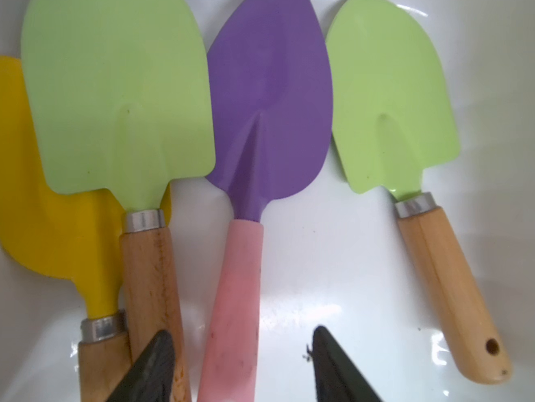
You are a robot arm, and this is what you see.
Which horizontal and vertical shift centers the end effector on the wooden handle at (154, 286)?
Answer:
Left 1.5 inches, up 0.0 inches.
does the pink handle at (238, 294) fall within 0.42 inches of gripper tips
Yes or no?
Answer:
No.
Report the distance the wooden handle at (154, 286) lies ahead of the fingertips along the gripper's heading.
Answer:
About 0.9 inches.
